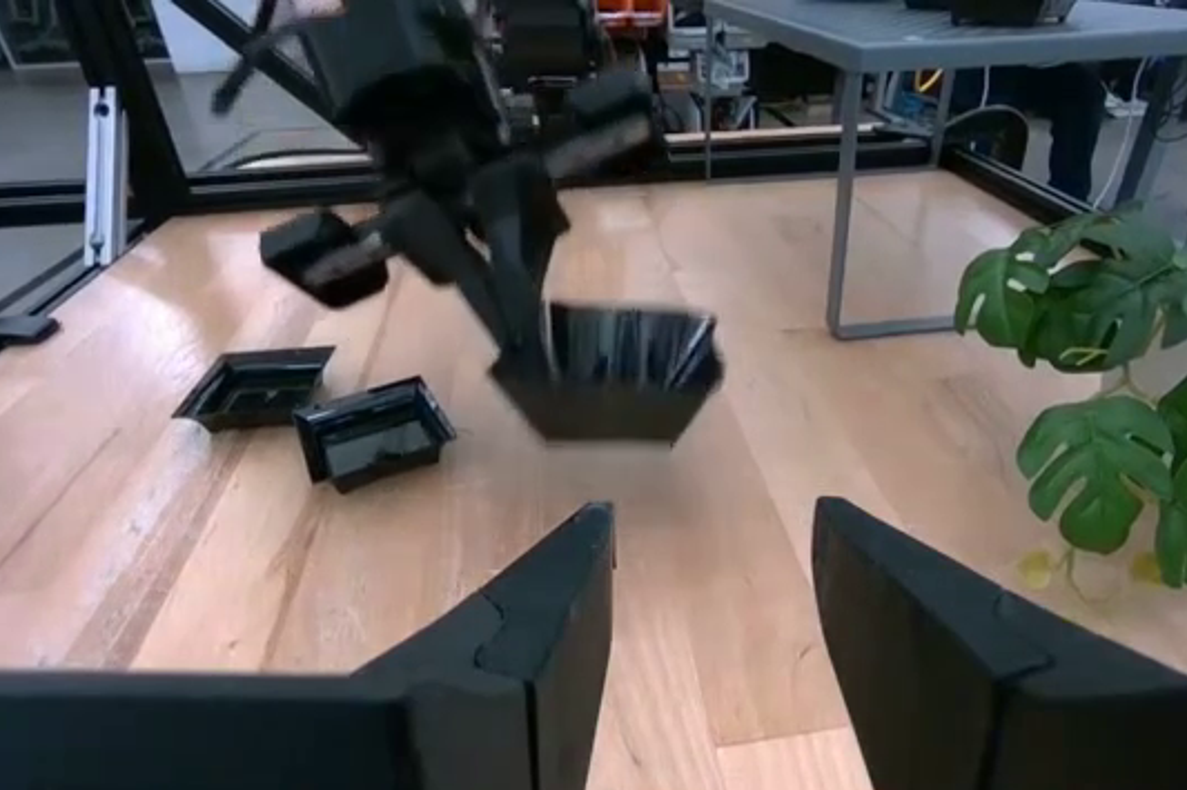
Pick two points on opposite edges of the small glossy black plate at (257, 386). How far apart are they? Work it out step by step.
Physical size ≈ 6.1 cm
Edge pixels: (189, 394), (317, 385)
Size in the image = √((317 - 189)² + (394 - 385)²) = 128 px
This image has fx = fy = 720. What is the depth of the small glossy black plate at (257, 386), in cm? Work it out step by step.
Depth = focal length × physical size / size in the image = 720 × 6.1 / 128 = 34.3 cm
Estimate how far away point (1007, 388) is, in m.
0.370
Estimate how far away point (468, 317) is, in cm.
45.4
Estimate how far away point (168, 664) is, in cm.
24.1
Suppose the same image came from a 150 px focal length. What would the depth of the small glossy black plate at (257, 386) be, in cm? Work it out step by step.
Depth = focal length × physical size / size in the image = 150 × 6.1 / 128 = 7.1 cm
